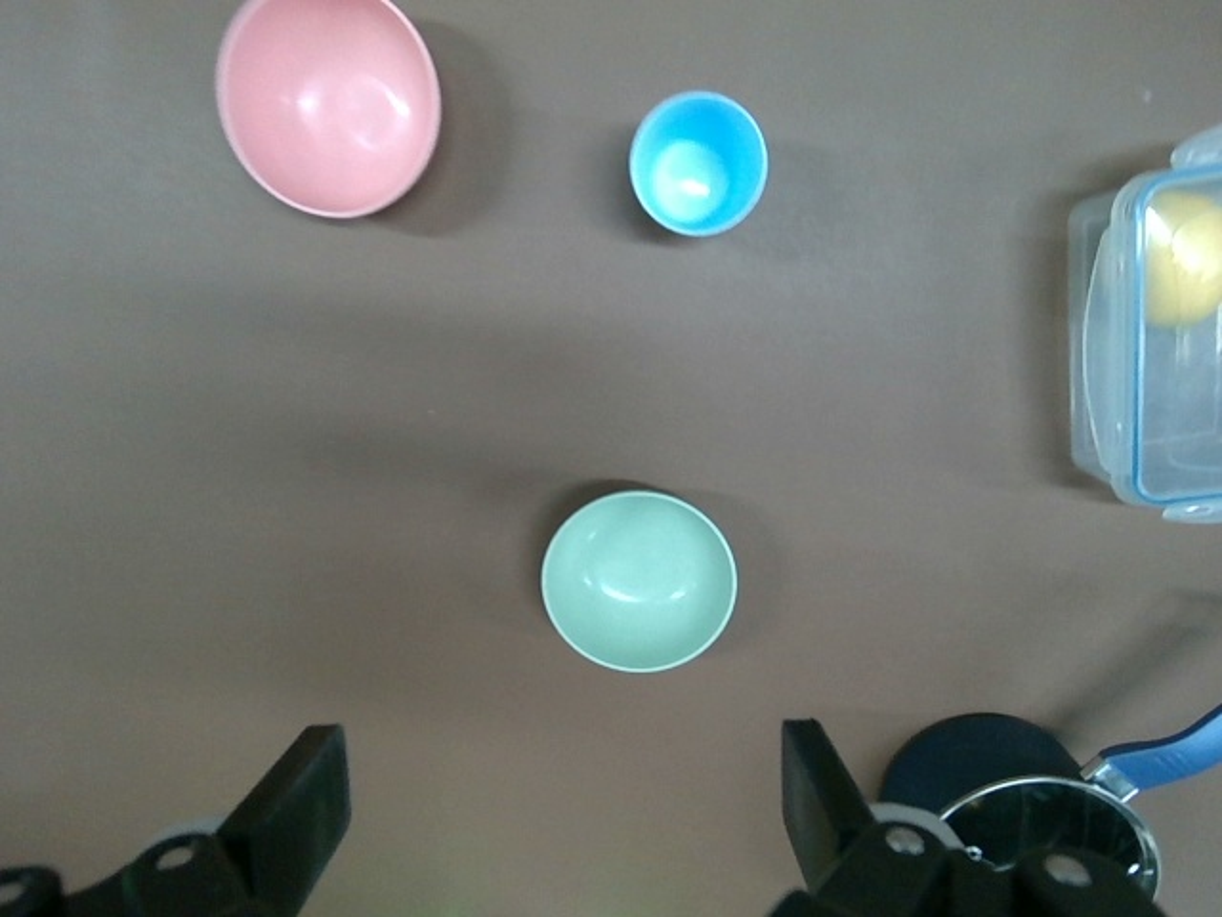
Given a 0.069 metres finger opening, is the green bowl at (x=638, y=568) narrow enough? Answer: no
Answer up or down. In the frame, which way is the green bowl at (x=638, y=568) from the blue bowl at (x=697, y=161)? Answer: down
